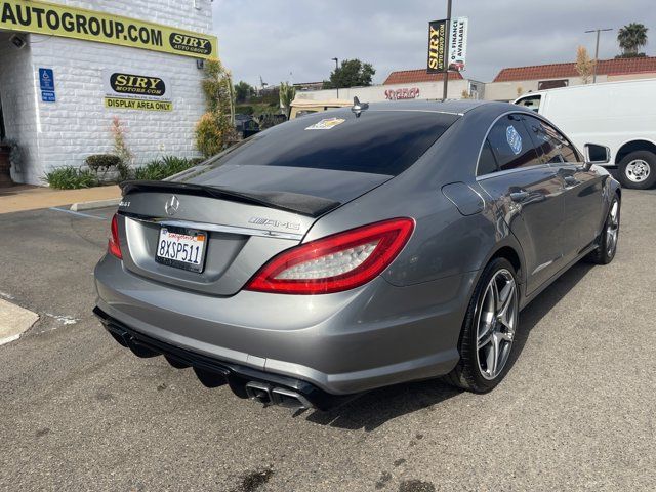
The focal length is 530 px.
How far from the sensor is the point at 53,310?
4.27 meters

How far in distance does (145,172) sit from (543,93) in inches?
359

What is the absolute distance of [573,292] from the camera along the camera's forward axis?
452cm

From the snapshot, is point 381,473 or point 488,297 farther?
point 488,297

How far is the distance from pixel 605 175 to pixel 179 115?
34.5 ft

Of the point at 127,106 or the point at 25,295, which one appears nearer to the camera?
the point at 25,295

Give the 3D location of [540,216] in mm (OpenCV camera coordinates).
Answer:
(1351, -186, 3387)

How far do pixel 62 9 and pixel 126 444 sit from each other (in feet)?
35.0

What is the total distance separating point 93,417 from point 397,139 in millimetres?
2140

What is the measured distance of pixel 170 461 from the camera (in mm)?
2361

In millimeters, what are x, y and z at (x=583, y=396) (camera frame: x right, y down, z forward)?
(1354, 795, 2822)

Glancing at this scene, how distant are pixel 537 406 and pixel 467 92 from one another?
3819 centimetres

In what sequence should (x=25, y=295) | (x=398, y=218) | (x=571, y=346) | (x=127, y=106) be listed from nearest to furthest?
(x=398, y=218) → (x=571, y=346) → (x=25, y=295) → (x=127, y=106)

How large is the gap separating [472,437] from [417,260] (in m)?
0.92

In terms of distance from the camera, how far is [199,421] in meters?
2.66

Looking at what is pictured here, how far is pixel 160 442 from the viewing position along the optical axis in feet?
8.21

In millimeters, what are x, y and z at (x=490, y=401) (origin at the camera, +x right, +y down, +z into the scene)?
(854, 816, 2801)

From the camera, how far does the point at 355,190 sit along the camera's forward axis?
2322 millimetres

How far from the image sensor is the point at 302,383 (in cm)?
210

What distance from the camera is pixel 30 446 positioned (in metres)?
2.50

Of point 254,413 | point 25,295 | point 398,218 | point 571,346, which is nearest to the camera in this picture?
point 398,218

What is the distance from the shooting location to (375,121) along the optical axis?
126 inches
